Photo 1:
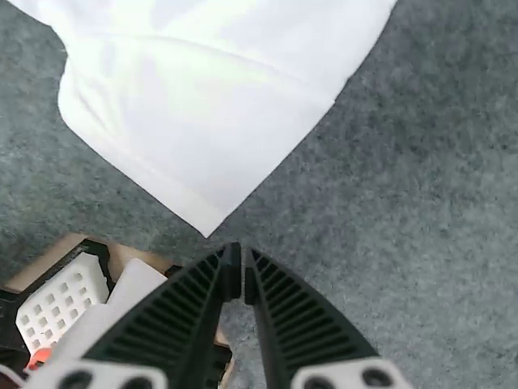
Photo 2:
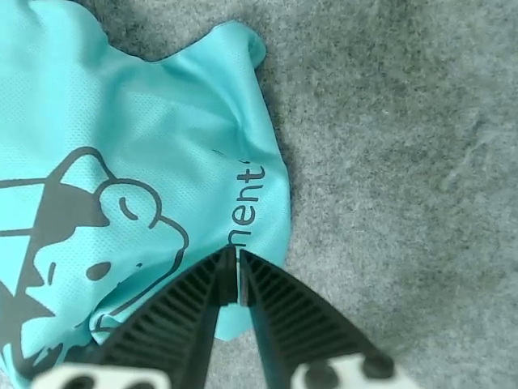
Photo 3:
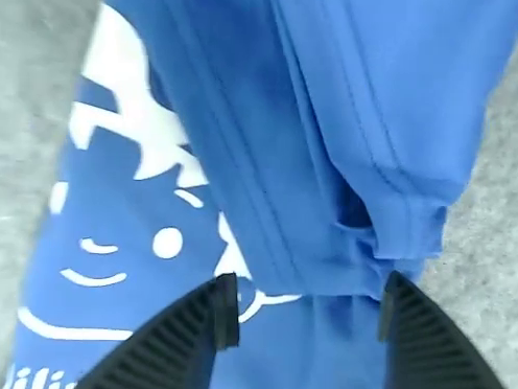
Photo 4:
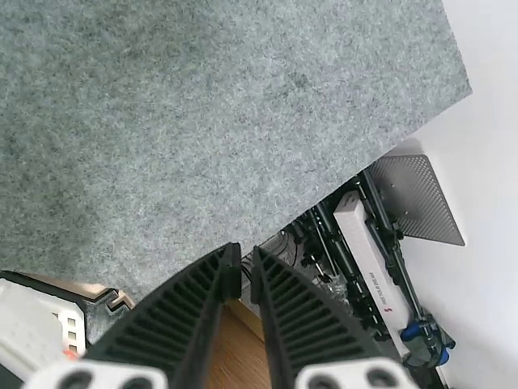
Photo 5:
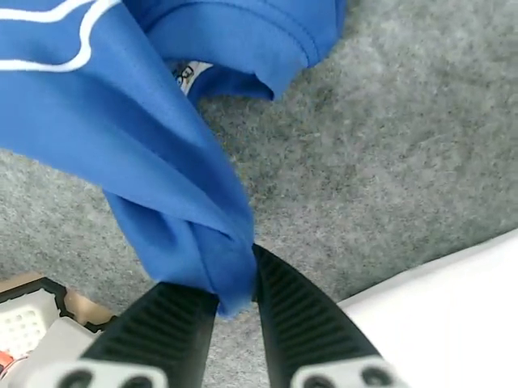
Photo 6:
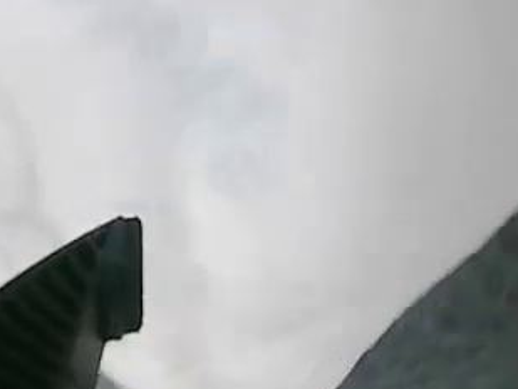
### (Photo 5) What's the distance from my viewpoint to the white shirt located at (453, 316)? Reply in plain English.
From where the picture was taken, the white shirt located at (453, 316) is about 0.210 m away.

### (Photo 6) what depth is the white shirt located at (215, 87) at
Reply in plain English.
Seen from the camera, the white shirt located at (215, 87) lies at a depth of 0.193 m.

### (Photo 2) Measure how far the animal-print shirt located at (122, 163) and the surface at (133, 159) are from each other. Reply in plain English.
Straight-line distance, the animal-print shirt located at (122, 163) to the surface at (133, 159): 0.005 m.

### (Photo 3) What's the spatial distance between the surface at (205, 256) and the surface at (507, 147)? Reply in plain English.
The direct distance between the surface at (205, 256) and the surface at (507, 147) works out to 0.112 m.

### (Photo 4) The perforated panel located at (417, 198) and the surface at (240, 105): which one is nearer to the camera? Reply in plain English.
Of the perforated panel located at (417, 198) and the surface at (240, 105), the camera is closer to the surface at (240, 105).

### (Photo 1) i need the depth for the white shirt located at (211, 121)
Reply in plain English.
The white shirt located at (211, 121) sits 0.200 m from the camera.

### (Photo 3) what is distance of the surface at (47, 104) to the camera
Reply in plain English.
The surface at (47, 104) lies at roughly 0.168 m from the camera.

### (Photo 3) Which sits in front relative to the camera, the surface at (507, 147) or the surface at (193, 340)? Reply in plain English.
Comparing the surface at (507, 147) with the surface at (193, 340), the nearer to the camera is the surface at (193, 340).

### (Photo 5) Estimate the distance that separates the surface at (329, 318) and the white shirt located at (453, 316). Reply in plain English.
The surface at (329, 318) and the white shirt located at (453, 316) are 0.152 m apart.

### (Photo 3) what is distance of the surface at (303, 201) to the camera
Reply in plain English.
By my estimate, the surface at (303, 201) is 0.160 m from the camera.

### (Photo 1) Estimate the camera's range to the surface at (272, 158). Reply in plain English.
From the lens, the surface at (272, 158) is about 0.210 m away.

